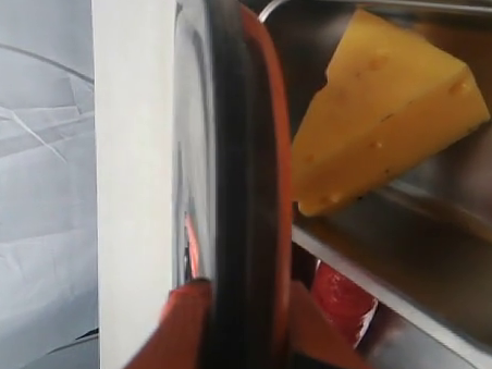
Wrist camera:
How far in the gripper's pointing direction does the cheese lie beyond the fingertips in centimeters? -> 5.7 centimeters
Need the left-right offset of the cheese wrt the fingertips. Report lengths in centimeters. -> 4.6 centimeters to the right
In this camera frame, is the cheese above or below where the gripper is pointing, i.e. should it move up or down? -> up
